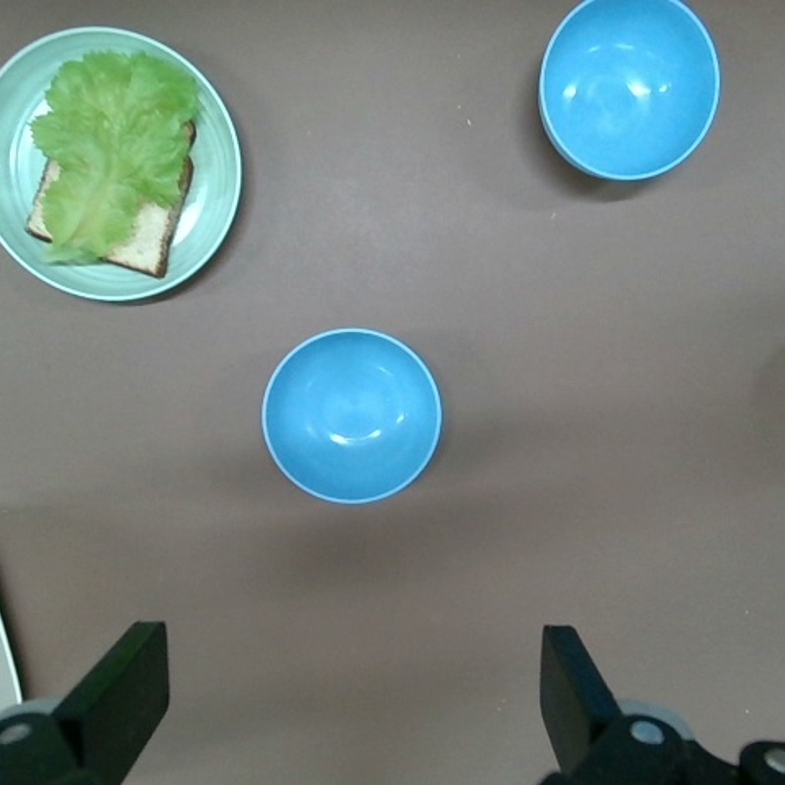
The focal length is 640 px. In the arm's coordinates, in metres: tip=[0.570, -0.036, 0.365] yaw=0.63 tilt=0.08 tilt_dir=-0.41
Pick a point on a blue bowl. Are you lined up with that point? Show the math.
Blue bowl: pixel (352, 417)
Where the gripper would land: (367, 409)
Error right in the image ≈ -0.013 m
Error up in the image ≈ -0.007 m
Image right, in the arm's axes = (cos(yaw), sin(yaw)) = (cos(0.63), sin(0.63)) = (0.808, 0.589)
Image up, in the arm's axes = (-sin(yaw), cos(yaw)) = (-0.589, 0.808)
Move = error right · image right + error up · image up = -0.013 · (0.808, 0.589) + (-0.007) · (-0.589, 0.808) = (-0.006, -0.013) m
New position = tip + move = (0.570, -0.036) + (-0.006, -0.013) = (0.564, -0.049) m
Length of the move = √((-0.006)² + (-0.013)²) = 0.014 m
Lined up (within 0.02 m)? 0.014 < 0.02, so yes
